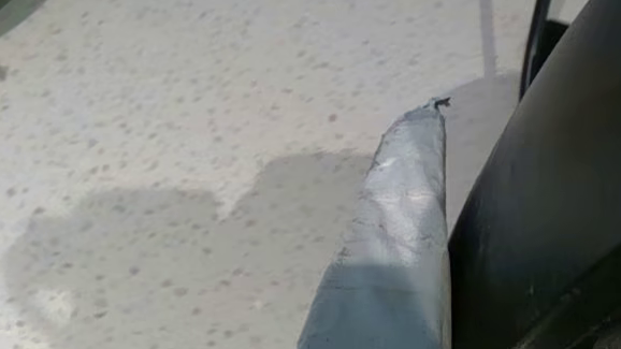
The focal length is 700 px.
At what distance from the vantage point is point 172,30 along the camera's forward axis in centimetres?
35.7

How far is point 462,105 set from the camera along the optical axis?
343mm

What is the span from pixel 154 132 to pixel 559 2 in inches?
8.79

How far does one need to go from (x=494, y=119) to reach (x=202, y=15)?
0.505 ft

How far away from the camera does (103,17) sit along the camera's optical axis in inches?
14.13

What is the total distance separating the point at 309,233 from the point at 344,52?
0.102 metres

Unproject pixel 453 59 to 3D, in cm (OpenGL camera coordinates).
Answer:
(7.4, 6.0, -35.6)

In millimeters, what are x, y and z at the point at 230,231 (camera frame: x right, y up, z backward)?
(-32, -24, -306)

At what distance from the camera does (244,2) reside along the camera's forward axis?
1.208ft

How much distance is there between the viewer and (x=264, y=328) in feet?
0.937

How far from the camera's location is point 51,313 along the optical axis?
0.288 metres

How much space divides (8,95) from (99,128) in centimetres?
4.2

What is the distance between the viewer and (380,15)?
0.368m

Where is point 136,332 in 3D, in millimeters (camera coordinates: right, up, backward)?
(-64, -60, -284)

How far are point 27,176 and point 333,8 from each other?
0.163 metres

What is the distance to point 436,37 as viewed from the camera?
36.2 cm

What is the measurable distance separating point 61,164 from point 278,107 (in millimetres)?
94

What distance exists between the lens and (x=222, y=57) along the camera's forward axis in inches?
13.80
